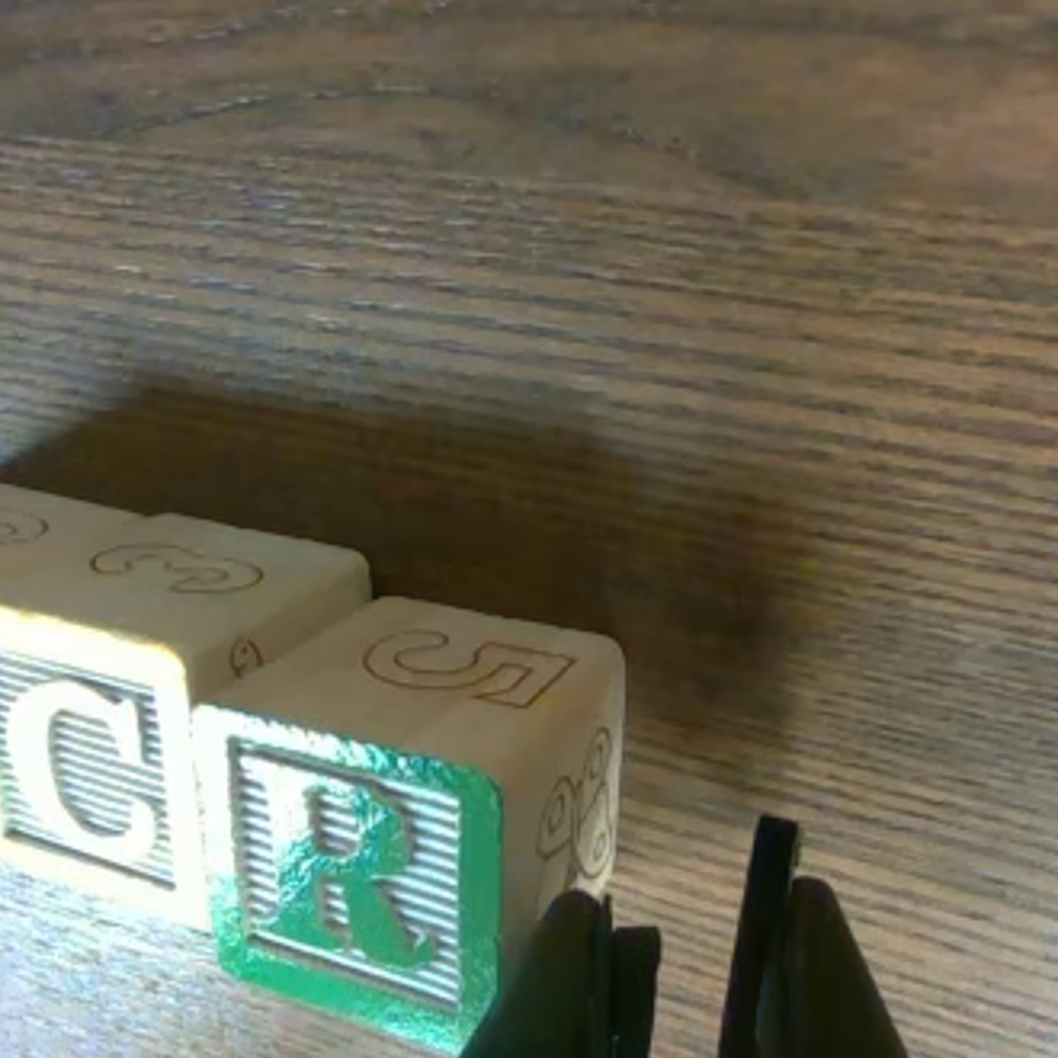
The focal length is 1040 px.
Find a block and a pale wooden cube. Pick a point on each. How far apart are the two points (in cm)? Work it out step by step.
Block: pixel (411, 751), depth: about 8.5 cm
Pale wooden cube: pixel (181, 601), depth: about 10.1 cm
Gap in the image plane: about 2.8 cm
Depth gap = 10.1 - 8.5 = 1.6 cm
Total distance = sqrt(gap in the image plane^2 + depth gap^2) = sqrt(2.8^2 + 1.6^2) = 3.2 cm
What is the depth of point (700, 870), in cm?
11.4
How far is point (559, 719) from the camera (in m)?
0.094
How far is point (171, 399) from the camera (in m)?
0.118
